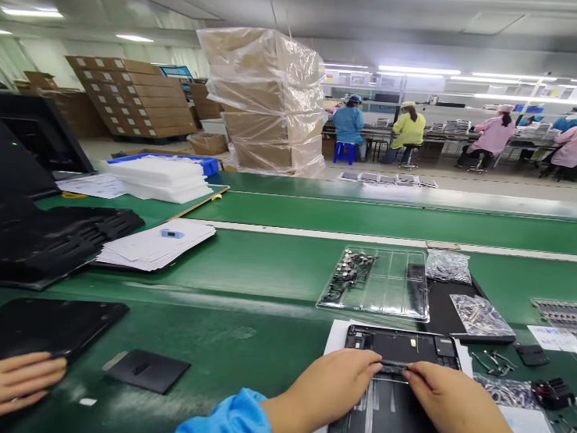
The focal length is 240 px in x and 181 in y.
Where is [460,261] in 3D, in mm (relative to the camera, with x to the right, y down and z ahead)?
(448, 155, 540)

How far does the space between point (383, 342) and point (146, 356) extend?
37.9 centimetres

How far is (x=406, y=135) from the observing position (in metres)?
3.528

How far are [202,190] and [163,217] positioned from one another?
0.723ft

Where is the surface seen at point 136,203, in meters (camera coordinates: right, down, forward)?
(-0.507, -0.054, 1.035)

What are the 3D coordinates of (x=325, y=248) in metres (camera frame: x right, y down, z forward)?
(0.107, 0.125, 0.695)

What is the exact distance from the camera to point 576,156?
2887 millimetres

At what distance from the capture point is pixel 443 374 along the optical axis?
8.25 inches

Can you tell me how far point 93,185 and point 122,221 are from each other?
56.1 cm

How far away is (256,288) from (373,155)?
4.800 m

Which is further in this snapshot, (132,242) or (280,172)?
(280,172)

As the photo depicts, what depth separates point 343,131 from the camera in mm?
3754

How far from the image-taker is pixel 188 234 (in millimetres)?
779

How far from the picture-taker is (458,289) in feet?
1.490

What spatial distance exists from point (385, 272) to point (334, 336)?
0.253 metres

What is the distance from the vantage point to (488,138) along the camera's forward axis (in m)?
3.276

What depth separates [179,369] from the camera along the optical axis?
399 millimetres

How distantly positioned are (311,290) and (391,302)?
182mm

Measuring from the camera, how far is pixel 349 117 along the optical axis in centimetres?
345.9
